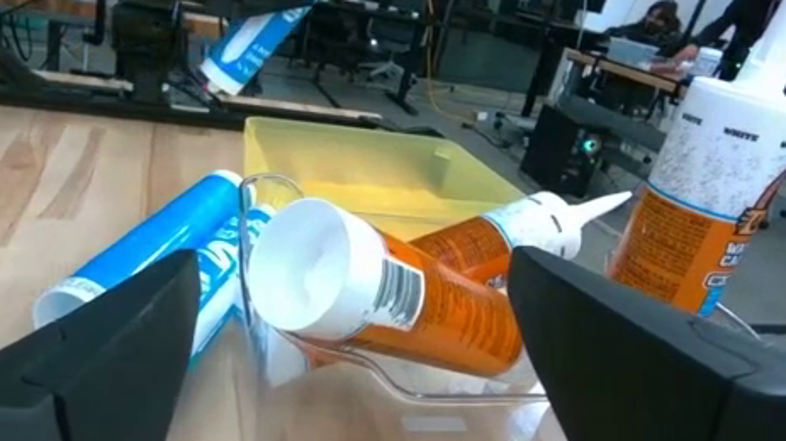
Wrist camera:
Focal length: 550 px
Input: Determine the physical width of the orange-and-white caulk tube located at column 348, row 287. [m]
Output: 0.045 meters
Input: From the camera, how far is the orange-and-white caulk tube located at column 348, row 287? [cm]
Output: 18.5 centimeters
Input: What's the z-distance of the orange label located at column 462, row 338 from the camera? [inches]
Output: 8.9 inches
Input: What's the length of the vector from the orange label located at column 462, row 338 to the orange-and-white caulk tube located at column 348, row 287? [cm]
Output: 7.1 centimeters
